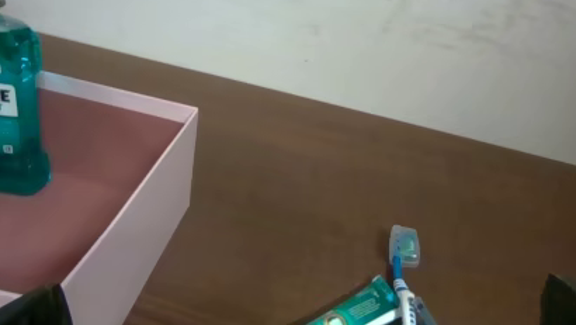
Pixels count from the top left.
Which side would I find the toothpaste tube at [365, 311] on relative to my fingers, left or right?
Right.
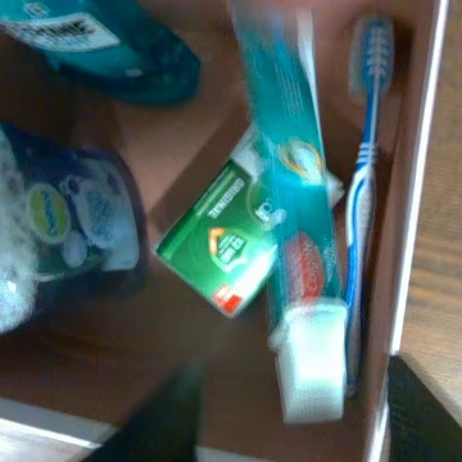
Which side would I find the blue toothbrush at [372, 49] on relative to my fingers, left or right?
Right.
